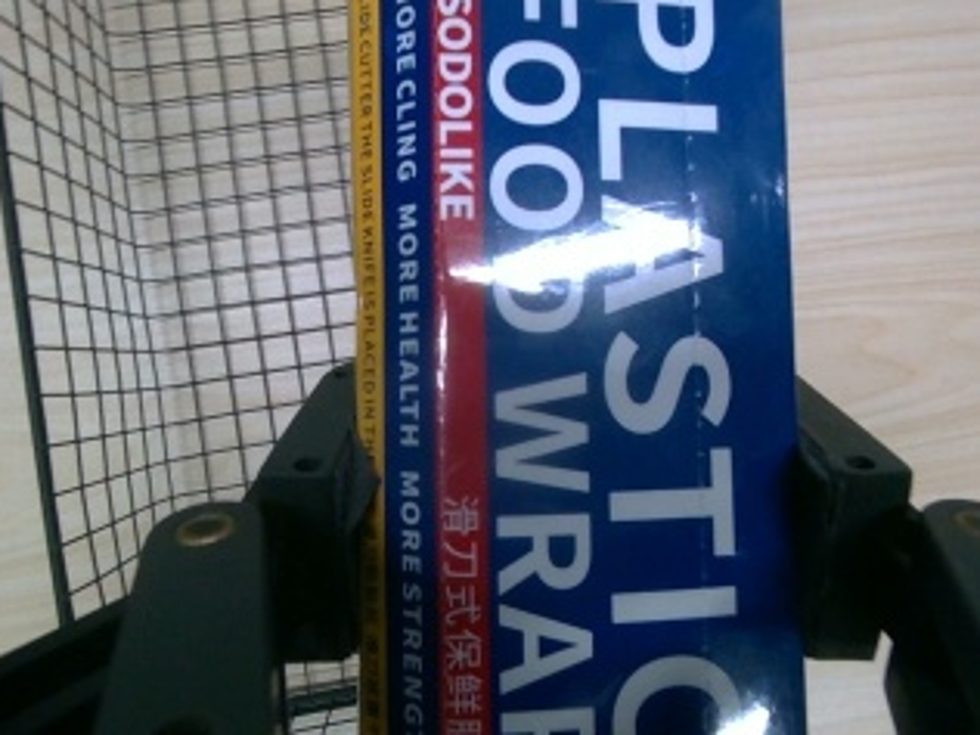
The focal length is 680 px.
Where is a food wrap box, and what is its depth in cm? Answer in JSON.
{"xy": [578, 370], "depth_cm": 6.5}
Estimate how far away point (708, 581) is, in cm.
6.7
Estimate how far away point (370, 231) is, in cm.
6.8
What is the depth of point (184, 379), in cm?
24.8
